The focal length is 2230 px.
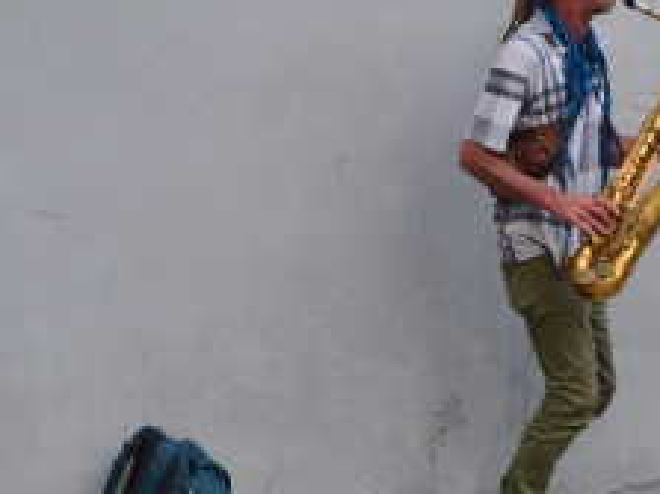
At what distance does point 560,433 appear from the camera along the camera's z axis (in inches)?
257

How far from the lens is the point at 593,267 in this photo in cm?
640

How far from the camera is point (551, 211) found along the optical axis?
20.5 ft

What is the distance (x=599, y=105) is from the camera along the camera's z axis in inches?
255

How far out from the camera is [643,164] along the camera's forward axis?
21.4 ft

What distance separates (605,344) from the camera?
22.3ft

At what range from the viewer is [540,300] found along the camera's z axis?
646cm

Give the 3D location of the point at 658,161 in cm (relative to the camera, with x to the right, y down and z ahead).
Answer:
(98, -26, 663)

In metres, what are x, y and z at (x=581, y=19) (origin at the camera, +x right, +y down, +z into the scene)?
(0.73, -0.66, 6.40)

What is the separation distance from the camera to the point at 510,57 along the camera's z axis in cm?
630

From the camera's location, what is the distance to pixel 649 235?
648 centimetres
